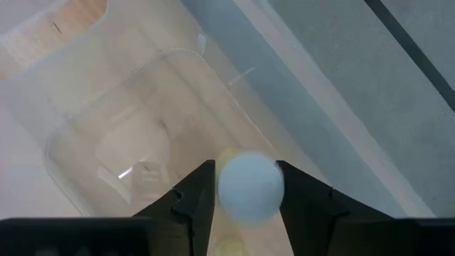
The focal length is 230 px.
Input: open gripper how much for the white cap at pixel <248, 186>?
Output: 3 centimeters.
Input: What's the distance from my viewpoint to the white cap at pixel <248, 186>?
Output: 9 centimeters.
